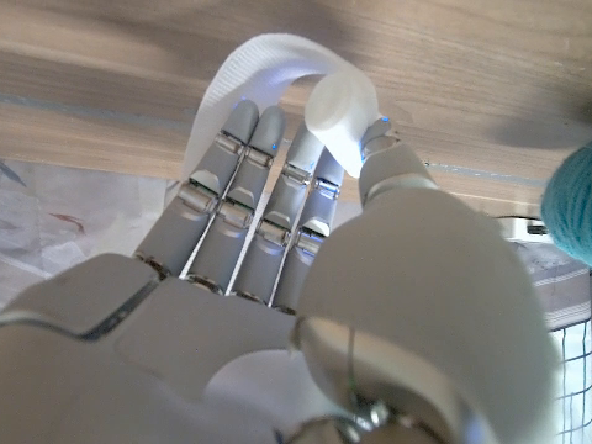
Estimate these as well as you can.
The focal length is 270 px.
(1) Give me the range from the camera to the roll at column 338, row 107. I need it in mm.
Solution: about 112 mm
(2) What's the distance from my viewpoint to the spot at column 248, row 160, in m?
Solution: about 0.124 m
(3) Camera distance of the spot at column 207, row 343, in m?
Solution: about 0.057 m
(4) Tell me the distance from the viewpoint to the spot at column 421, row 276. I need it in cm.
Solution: about 5.3 cm
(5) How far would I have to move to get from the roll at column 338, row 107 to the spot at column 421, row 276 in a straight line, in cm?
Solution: about 7.8 cm
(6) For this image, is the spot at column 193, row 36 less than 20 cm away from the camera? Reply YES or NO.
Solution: YES
